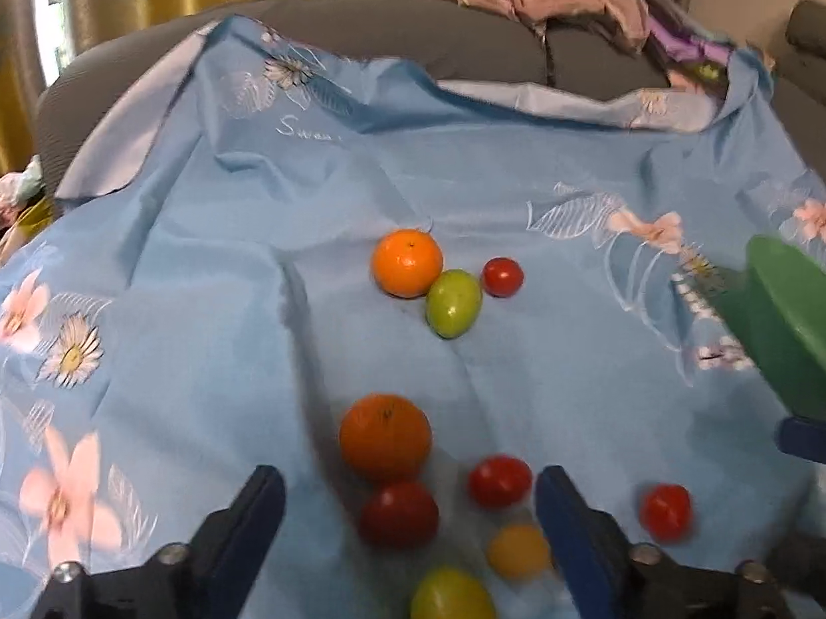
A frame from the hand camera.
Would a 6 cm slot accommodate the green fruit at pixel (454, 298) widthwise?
yes

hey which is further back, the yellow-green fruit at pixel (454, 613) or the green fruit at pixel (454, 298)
The green fruit is more distant.

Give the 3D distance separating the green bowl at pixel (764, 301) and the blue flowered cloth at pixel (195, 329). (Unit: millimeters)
Around 328 mm.

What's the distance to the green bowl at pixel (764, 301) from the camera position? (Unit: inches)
I'd estimate 6.8 in.

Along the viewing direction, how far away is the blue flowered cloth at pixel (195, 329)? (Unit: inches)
Its depth is about 7.8 in.

